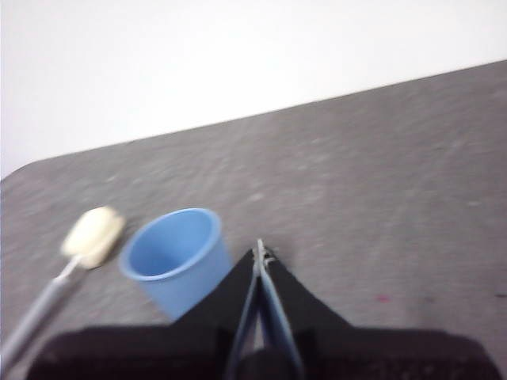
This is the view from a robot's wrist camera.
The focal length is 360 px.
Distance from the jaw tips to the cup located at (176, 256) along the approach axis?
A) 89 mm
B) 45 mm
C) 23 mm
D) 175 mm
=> D
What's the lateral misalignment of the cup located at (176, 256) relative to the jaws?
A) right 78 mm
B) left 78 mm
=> B
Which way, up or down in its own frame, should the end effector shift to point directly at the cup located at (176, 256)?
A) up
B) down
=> B
